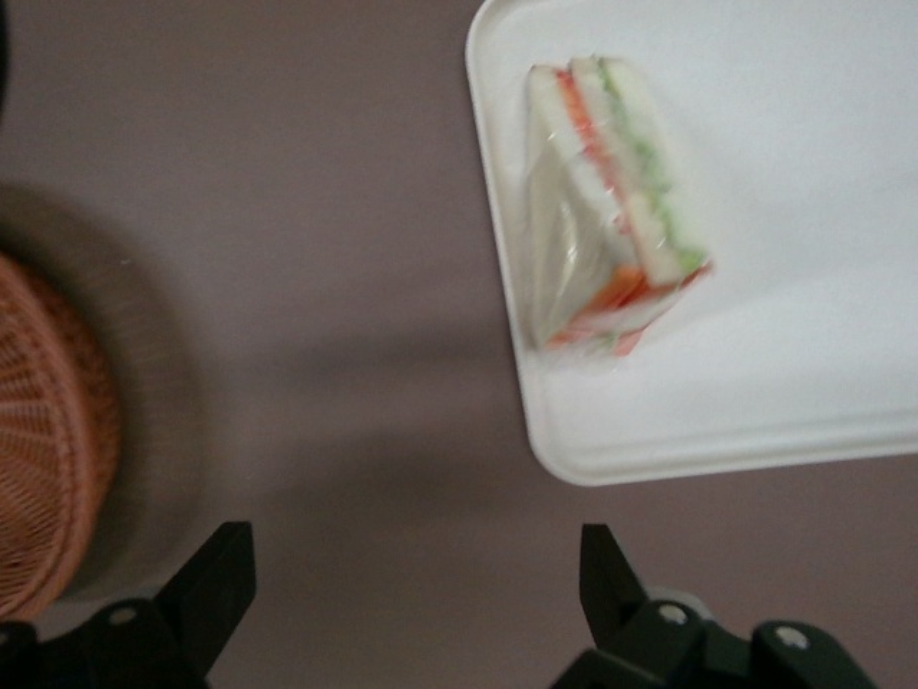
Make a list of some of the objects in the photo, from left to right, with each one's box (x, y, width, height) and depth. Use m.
brown wicker basket: [0, 256, 120, 364], 0.304 m
white tray: [466, 0, 452, 485], 0.267 m
wrapped sandwich: [528, 57, 182, 298], 0.214 m

